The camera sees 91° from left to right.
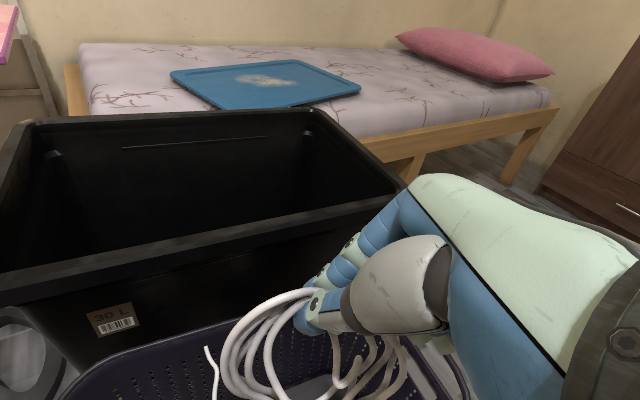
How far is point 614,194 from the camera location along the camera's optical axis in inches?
56.24

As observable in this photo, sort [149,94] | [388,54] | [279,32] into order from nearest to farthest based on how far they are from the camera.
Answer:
1. [149,94]
2. [279,32]
3. [388,54]

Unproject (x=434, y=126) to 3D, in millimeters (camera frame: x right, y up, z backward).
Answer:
(386, 248, -1066)

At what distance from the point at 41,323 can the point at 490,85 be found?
154.7 cm

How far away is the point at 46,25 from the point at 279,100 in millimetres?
789

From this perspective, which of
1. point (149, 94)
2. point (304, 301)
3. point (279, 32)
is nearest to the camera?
point (304, 301)

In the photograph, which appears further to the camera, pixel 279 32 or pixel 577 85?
pixel 577 85

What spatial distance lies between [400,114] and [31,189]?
0.856 meters

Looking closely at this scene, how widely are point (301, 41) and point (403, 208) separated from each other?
150.9cm

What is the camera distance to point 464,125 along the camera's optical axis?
1127mm

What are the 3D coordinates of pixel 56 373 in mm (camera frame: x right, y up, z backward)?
(-581, -383, -698)

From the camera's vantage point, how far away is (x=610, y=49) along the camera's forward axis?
163.8 cm

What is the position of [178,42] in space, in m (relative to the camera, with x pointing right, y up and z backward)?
(-0.522, 0.581, -1.168)

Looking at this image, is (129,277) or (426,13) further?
(426,13)

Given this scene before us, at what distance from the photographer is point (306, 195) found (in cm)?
70.2

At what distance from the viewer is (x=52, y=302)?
0.293 metres

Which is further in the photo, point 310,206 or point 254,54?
point 254,54

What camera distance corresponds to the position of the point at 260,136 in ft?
1.961

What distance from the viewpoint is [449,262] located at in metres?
0.072

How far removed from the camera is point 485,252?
2.48 inches

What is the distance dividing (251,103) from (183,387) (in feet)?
1.931

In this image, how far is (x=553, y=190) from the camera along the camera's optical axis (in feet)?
5.468

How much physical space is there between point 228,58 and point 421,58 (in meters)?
0.982
